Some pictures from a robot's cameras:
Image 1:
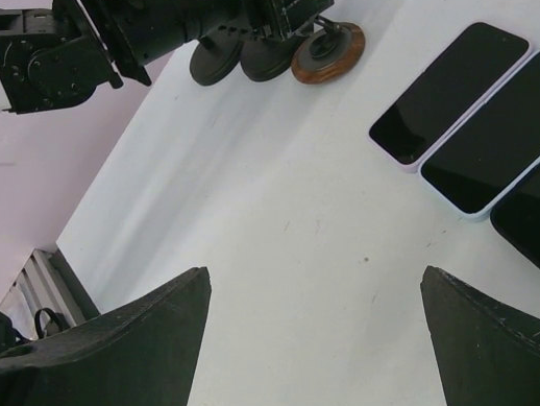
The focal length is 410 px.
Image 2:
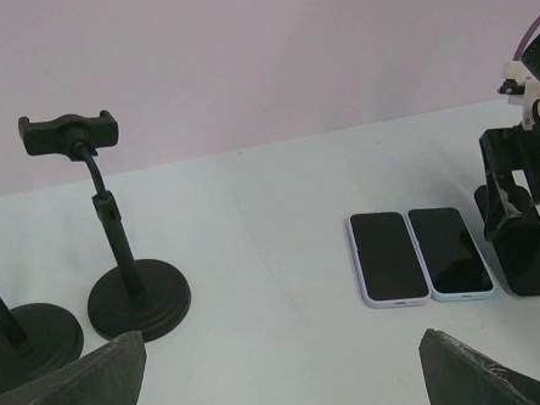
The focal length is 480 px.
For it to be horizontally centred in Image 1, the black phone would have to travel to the left.
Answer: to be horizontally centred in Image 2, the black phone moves left.
